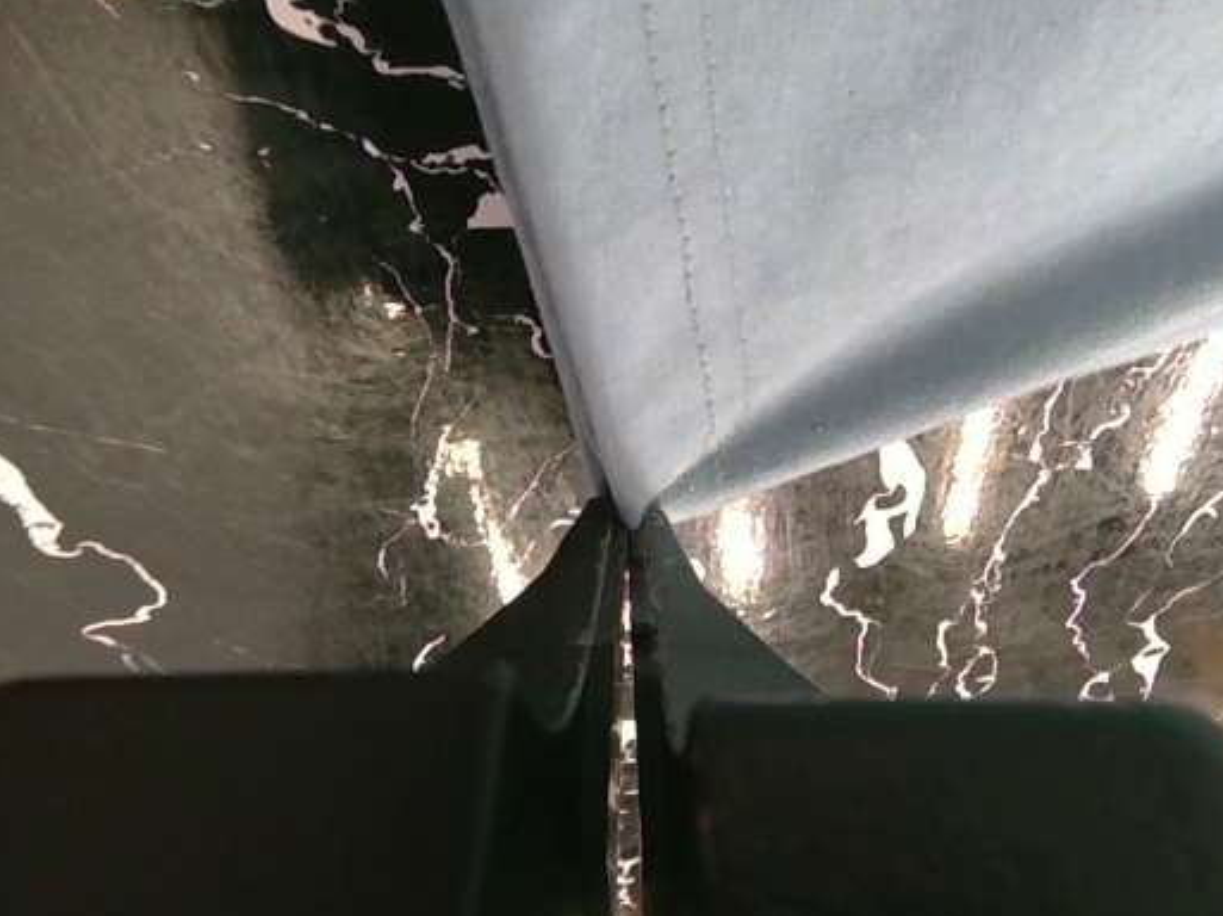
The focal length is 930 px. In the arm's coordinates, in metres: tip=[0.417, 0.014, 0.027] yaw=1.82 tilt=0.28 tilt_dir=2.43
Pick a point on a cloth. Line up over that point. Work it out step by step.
Cloth: pixel (890, 127)
Where the gripper would land: (615, 475)
Error right in the image ≈ 0.036 m
Error up in the image ≈ 0.061 m
Image right, in the arm's axes = (cos(yaw), sin(yaw)) = (cos(1.82), sin(1.82)) = (-0.247, 0.969)
Image up, in the arm's axes = (-sin(yaw), cos(yaw)) = (-0.969, -0.247)
Move = error right × image right + error up × image up = 0.036 × (-0.247, 0.969) + 0.061 × (-0.969, -0.247) = (-0.068, 0.020) m
Goal = tip + move = (0.417, 0.014) + (-0.068, 0.020) = (0.349, 0.034) m
Length of the move = √((-0.068)² + 0.020²) = 0.071 m
Lined up to begin with (within 0.02 m)? 0.071 ≥ 0.02, so no
